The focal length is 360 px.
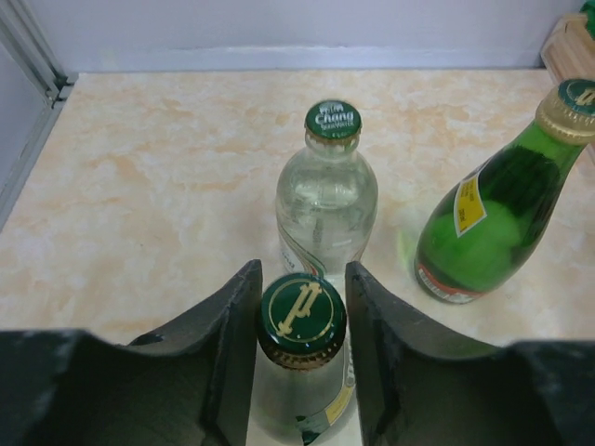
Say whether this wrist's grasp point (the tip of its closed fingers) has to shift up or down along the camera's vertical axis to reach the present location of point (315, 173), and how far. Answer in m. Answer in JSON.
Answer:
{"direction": "up", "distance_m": 0.046}

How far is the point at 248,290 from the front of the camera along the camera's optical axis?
0.11 m

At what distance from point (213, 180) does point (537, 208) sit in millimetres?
279

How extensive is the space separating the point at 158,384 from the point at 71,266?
32.3 centimetres

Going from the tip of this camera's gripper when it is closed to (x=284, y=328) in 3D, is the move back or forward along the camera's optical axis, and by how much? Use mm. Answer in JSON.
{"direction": "back", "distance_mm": 41}

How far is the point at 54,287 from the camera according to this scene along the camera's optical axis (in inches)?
12.03

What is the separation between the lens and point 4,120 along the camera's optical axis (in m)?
0.41

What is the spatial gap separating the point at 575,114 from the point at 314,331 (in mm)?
142

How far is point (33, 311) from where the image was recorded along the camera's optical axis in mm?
295

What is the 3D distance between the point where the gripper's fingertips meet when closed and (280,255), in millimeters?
173

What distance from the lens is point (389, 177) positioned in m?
0.37

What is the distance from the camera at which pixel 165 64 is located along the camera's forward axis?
477 millimetres

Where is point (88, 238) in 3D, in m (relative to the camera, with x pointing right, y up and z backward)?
(-0.196, -0.014, -0.331)

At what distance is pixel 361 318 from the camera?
0.326 ft

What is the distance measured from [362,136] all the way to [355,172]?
0.21m

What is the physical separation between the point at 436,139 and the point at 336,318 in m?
0.34

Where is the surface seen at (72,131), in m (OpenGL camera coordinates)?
(-0.258, 0.104, -0.405)

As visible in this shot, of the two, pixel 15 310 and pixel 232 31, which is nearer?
pixel 15 310

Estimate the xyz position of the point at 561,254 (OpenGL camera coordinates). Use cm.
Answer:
(23.1, -2.7, -32.0)

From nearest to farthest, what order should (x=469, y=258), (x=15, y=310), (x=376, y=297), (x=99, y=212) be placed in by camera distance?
(x=376, y=297) < (x=469, y=258) < (x=15, y=310) < (x=99, y=212)

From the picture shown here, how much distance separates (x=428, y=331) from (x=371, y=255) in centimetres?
24.6

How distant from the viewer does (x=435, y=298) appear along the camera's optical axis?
299 mm

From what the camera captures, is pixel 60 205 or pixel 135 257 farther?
pixel 60 205

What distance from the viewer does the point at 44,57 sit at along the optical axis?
0.46 metres

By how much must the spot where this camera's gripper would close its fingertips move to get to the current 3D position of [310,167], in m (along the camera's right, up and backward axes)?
(0.003, 0.049, -0.045)

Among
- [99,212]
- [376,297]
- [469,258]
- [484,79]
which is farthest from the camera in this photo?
[484,79]

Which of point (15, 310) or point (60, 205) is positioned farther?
point (60, 205)
